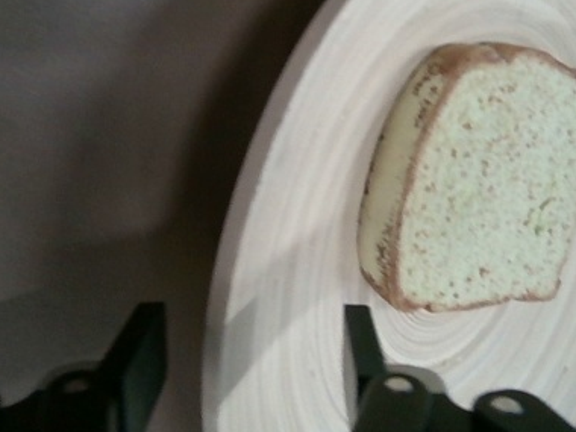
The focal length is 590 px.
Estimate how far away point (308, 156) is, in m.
0.17
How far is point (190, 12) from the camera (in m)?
0.17
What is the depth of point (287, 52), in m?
0.20
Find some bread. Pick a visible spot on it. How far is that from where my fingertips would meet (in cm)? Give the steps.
Where the fingertips would meet: at (252, 357), depth ≈ 16.4 cm
Bread: at (494, 132), depth ≈ 22.8 cm
Forward = object depth - fingertip depth = 22.8 - 16.4 = 6.4 cm
Right of the fingertips ≈ 9.0 cm
Down from the fingertips ≈ -6.3 cm
Total distance = √(forward² + right² + down²) = √(6.4² + 9.0² + (-6.3)²) = 12.7 cm
